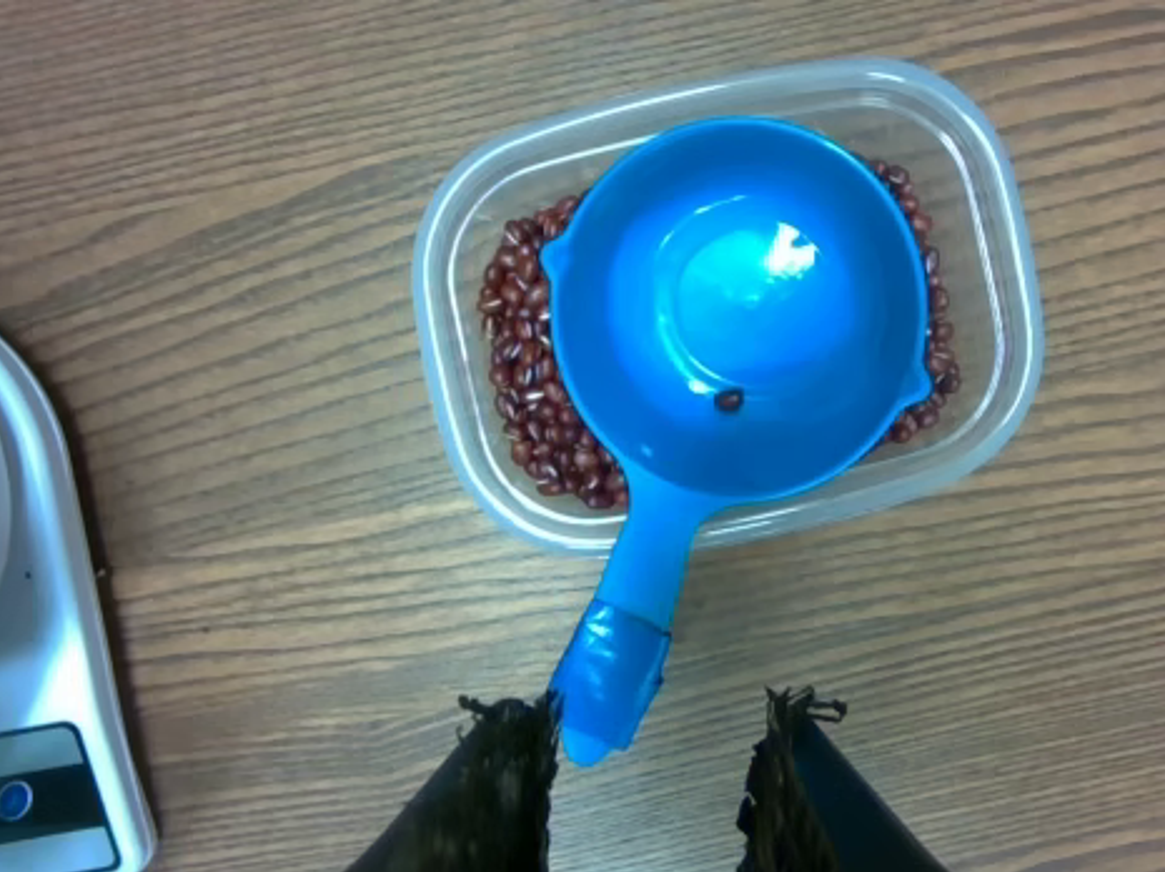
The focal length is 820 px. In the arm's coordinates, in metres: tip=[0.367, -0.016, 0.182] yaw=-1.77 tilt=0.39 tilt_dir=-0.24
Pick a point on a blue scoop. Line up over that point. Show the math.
Blue scoop: pixel (732, 261)
Where the gripper would land: (662, 574)
Gap right in the picture: about 0.019 m
Gap up in the picture: about 0.079 m
Picture right, in the arm's axes = (cos(yaw), sin(yaw)) = (cos(-1.77), sin(-1.77)) = (-0.198, -0.980)
Picture up, in the arm's axes = (-sin(yaw), cos(yaw)) = (0.980, -0.198)
Move = gap right * picture right + gap up * picture up = 0.019 * (-0.198, -0.980) + 0.079 * (0.980, -0.198) = (0.074, -0.034) m
New position = tip + move = (0.367, -0.016) + (0.074, -0.034) = (0.441, -0.050) m
Distance to move = sqrt(0.074^2 + (-0.034)^2) = 0.081 m
Already lined up (within 0.02 m)? 0.081 >= 0.02, so no
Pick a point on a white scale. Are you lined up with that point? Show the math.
White scale: pixel (8, 800)
Where the gripper would land: (662, 574)
Gap right in the picture: about -0.218 m
Gap up in the picture: about -0.092 m
Picture right, in the arm's axes = (cos(yaw), sin(yaw)) = (cos(-1.77), sin(-1.77)) = (-0.198, -0.980)
Picture up, in the arm's axes = (-sin(yaw), cos(yaw)) = (0.980, -0.198)
Move = gap right * picture right + gap up * picture up = -0.218 * (-0.198, -0.980) + (-0.092) * (0.980, -0.198) = (-0.047, 0.232) m
New position = tip + move = (0.367, -0.016) + (-0.047, 0.232) = (0.320, 0.216) m
Distance to move = sqrt((-0.047)^2 + 0.232^2) = 0.237 m
Lined up (within 0.02 m)? 0.237 >= 0.02, so no
